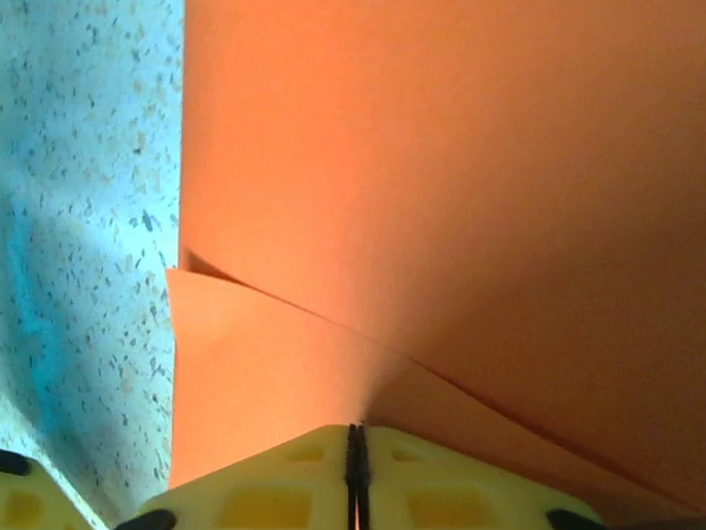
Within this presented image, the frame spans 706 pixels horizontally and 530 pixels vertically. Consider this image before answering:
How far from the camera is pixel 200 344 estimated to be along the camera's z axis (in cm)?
12.1

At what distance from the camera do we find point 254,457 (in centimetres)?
7.8

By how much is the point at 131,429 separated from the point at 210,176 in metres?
0.082

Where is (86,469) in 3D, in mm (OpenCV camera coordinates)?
(-85, 65, 173)

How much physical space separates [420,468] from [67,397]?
14.0 centimetres

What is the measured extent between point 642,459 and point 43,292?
6.54 inches

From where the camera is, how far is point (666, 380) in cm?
6.4

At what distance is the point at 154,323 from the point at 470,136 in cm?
9.2

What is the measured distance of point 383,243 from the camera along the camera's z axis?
85mm

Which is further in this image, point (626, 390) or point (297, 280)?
point (297, 280)

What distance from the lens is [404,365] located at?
0.087 metres

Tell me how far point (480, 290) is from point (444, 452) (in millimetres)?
24

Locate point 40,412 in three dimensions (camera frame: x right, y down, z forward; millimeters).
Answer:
(-109, 51, 188)

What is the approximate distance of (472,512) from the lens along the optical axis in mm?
71

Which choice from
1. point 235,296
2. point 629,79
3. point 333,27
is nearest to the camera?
point 629,79

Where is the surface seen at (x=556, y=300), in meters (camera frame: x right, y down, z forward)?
(0.026, 0.005, 0.070)

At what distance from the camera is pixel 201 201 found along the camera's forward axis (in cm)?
11.1

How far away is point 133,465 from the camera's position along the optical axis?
152 millimetres

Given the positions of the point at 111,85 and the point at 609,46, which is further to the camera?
the point at 111,85

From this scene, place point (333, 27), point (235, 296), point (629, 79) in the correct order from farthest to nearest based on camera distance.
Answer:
point (235, 296) > point (333, 27) > point (629, 79)

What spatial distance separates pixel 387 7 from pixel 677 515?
0.076 metres

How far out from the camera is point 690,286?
0.199ft

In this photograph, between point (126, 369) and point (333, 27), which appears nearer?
point (333, 27)
